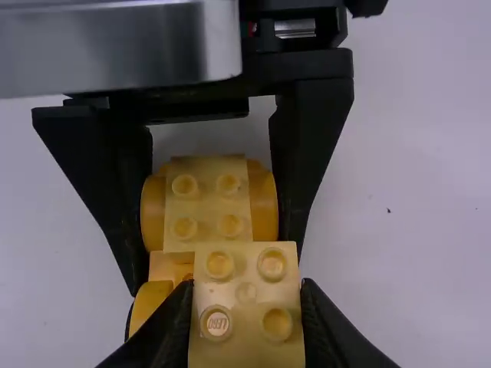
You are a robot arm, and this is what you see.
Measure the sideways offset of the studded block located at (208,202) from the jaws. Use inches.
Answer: Looks like 0.6 in left.
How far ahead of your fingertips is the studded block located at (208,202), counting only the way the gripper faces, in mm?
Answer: 29 mm forward.
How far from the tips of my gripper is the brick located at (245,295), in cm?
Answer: 0.7 cm, roughly.
